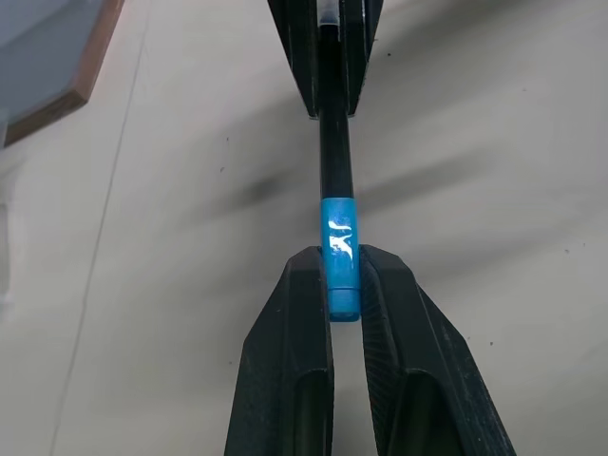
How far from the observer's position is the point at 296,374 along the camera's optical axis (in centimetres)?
5.9

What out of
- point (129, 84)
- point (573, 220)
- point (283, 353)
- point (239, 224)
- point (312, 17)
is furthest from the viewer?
point (129, 84)

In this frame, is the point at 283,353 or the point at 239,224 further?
the point at 239,224

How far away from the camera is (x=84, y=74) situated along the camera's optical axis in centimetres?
41.2

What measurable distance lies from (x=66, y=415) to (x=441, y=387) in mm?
212

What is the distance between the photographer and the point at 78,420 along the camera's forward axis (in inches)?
7.39

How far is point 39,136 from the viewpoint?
1.307 feet

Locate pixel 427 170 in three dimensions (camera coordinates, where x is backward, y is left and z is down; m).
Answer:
(-0.173, -0.057, -0.027)

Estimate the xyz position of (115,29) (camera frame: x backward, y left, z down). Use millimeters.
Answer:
(-473, 242, -254)

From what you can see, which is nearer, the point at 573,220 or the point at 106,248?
the point at 573,220

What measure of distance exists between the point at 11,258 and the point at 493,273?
0.341m

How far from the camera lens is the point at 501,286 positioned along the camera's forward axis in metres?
0.135

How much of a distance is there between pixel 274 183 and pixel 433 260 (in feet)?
0.324

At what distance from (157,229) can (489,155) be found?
0.628 ft

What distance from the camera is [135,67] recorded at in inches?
15.17

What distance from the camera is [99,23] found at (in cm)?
48.1

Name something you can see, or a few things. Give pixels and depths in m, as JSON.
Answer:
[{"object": "cap", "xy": [341, 251], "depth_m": 0.095}]

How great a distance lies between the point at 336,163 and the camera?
0.106 meters
